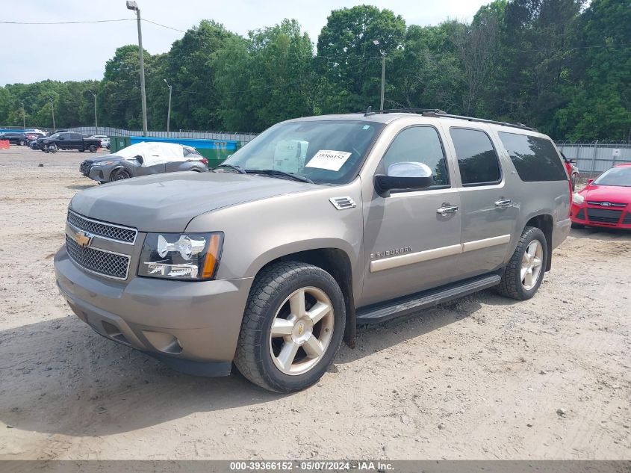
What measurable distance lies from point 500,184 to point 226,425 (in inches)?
134

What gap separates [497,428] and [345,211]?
5.45 ft

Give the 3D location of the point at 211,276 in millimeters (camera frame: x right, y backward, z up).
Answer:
(-588, -2980, -224)

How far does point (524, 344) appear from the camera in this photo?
4.51 meters

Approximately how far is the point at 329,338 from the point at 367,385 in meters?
0.43

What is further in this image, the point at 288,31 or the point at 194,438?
the point at 288,31

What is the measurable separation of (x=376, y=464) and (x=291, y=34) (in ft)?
239

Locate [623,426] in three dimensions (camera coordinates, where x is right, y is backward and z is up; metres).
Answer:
(1.91, -3.26, -1.17)

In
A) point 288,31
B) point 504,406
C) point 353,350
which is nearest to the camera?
point 504,406

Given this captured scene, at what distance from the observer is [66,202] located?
12812 millimetres

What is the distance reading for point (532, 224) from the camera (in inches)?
232

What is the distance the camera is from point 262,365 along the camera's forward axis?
127 inches

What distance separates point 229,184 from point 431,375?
2012 mm

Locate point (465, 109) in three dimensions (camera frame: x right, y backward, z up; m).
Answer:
(15.31, -53.72, 12.95)

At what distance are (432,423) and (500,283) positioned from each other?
9.39 feet

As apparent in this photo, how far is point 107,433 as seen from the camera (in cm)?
300

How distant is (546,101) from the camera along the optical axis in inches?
1903

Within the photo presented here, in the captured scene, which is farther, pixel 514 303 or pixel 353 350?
pixel 514 303

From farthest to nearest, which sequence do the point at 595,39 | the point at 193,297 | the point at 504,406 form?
the point at 595,39 > the point at 504,406 > the point at 193,297

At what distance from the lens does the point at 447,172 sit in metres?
4.51

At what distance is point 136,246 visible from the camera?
119 inches

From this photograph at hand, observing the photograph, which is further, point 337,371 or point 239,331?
point 337,371

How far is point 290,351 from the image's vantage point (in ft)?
11.2
